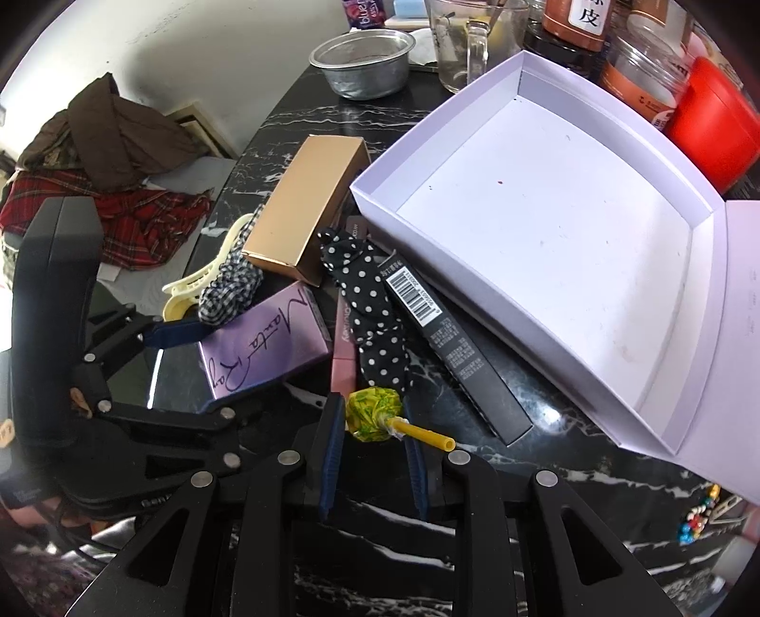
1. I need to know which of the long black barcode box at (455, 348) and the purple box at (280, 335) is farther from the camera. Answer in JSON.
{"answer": "purple box"}
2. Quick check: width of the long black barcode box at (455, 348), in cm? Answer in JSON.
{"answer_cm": 1.7}
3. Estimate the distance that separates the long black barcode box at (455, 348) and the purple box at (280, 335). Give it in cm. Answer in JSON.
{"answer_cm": 10.0}
